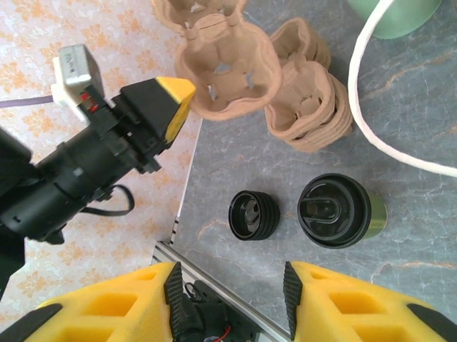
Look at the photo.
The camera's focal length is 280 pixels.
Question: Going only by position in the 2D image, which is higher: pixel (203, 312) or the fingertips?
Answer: the fingertips

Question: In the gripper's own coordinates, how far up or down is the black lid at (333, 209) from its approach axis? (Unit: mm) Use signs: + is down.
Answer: 109

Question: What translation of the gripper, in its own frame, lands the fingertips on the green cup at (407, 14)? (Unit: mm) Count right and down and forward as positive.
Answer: [238, -97, 361]

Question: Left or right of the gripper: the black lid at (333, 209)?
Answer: right

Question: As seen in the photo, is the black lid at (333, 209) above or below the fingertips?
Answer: above

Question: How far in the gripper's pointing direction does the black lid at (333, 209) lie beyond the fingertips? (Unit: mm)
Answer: 196

